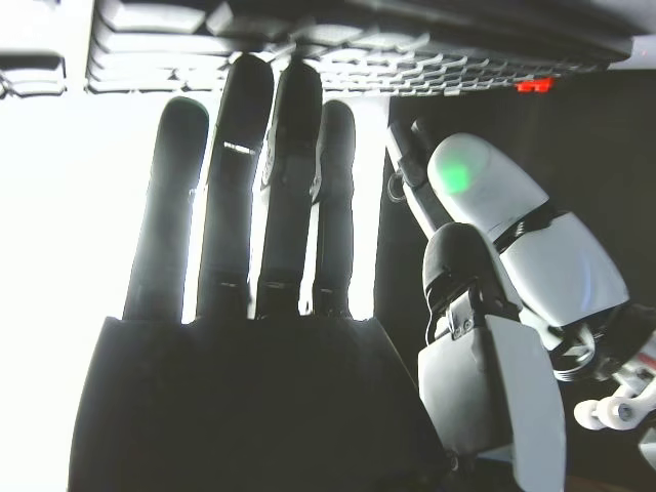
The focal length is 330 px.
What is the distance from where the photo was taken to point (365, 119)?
0.452m

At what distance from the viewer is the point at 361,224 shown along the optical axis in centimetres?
50.1

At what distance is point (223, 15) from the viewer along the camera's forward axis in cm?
7.8

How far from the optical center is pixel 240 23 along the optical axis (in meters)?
0.082

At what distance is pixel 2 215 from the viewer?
0.950 ft

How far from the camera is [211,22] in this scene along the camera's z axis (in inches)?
3.18

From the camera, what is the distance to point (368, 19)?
0.096 meters

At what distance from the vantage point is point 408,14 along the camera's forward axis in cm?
10.2
